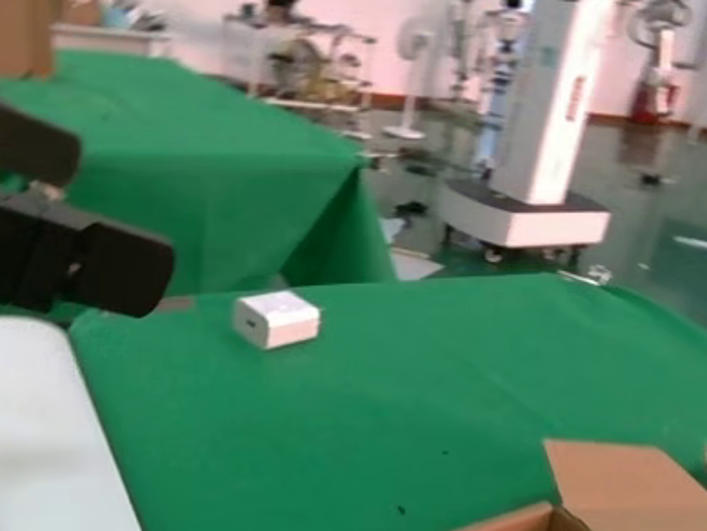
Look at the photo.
Question: Test: the box at (275, 319) width greater than 3.7 cm? Answer yes or no.
Answer: yes

Question: Report the depth value at the box at (275, 319). [centimetres]
Answer: about 55.4 cm

